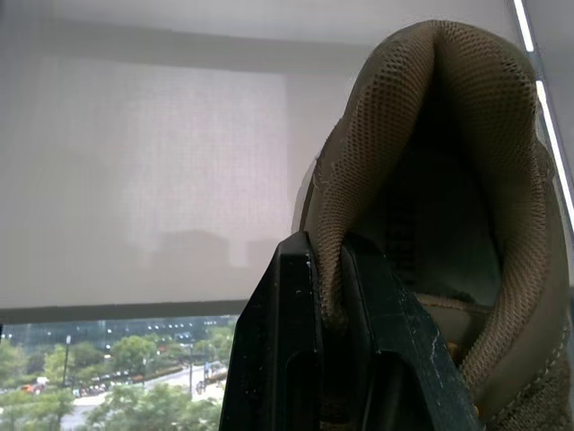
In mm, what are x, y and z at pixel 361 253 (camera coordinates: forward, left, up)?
(79, -16, -9)

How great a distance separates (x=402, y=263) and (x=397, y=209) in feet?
0.055

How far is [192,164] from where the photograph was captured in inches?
29.61

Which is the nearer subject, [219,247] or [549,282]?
[549,282]

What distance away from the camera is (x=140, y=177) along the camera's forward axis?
2.384ft

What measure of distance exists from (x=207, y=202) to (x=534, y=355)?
0.708 meters

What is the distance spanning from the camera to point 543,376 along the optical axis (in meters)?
0.077

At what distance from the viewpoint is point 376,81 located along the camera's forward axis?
0.073 m

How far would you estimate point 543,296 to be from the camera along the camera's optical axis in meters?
0.078

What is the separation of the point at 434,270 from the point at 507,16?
1.192 meters

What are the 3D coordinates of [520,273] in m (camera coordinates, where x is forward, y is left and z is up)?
(0.081, -0.053, -0.014)

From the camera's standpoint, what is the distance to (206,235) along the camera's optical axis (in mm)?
731

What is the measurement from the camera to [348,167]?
3.13 inches

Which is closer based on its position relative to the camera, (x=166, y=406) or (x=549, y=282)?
(x=549, y=282)

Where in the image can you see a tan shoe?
[421, 117]

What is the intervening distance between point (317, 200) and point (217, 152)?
0.716m

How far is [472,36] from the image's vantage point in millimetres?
74
